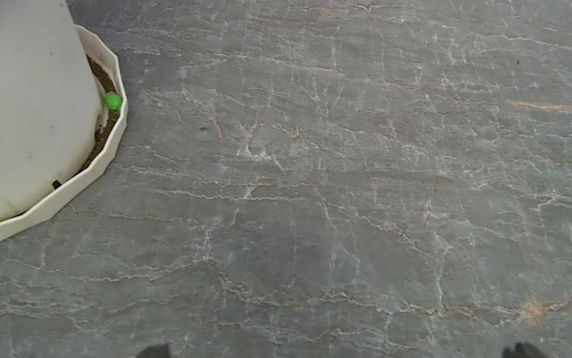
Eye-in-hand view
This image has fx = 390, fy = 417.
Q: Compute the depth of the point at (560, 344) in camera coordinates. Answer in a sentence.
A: The point at (560, 344) appears at a camera distance of 9.1 inches.
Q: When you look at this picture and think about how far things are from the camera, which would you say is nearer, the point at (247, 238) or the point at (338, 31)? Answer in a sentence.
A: For the point at (247, 238) versus the point at (338, 31), closer to the camera is the point at (247, 238).
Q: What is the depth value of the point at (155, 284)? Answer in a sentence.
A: The camera sees the point at (155, 284) at a depth of 9.4 inches.
